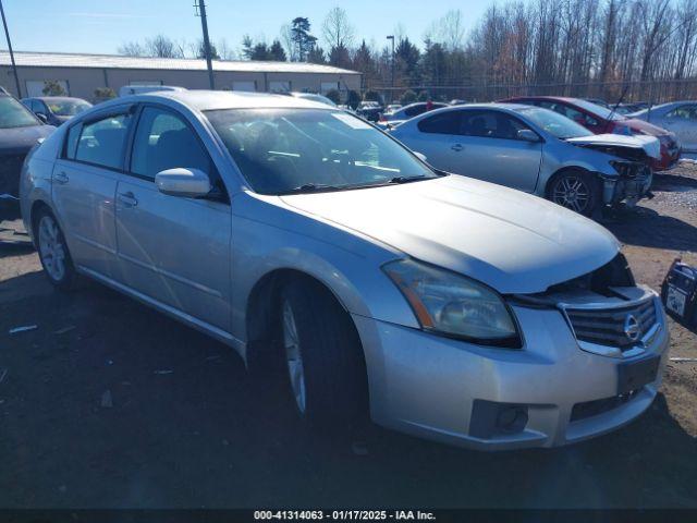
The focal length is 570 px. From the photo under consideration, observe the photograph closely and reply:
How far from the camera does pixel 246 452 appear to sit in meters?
2.77

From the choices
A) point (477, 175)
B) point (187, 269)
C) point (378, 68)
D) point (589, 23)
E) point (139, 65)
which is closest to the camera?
point (187, 269)

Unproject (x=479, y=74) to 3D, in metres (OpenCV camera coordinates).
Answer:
(10.36, -14.74, 44.72)

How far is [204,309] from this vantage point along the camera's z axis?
3.31m

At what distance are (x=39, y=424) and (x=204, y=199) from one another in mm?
1484

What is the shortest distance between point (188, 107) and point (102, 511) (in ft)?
7.58

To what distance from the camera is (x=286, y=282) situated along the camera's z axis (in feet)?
9.34

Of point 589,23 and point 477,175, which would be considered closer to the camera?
point 477,175

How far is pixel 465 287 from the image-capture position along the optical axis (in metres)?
2.32

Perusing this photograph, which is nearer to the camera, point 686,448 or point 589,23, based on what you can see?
point 686,448

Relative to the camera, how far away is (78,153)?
14.6 ft

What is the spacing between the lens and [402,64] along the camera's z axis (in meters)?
64.1

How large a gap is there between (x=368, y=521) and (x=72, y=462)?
4.76 ft

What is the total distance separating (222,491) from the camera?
8.19 ft

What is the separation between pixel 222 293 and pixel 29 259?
4109mm

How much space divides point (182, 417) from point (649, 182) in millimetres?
7173

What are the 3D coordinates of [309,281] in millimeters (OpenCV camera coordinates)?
(-185, 96, 2705)

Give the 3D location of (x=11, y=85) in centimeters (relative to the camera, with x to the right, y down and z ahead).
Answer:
(-2383, -1244, 4006)

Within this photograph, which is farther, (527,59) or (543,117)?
(527,59)

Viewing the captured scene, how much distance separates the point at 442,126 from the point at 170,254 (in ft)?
20.4

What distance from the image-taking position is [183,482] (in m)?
2.56

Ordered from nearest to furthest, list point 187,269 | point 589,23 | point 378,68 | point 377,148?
point 187,269
point 377,148
point 589,23
point 378,68

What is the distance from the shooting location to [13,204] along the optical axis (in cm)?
754
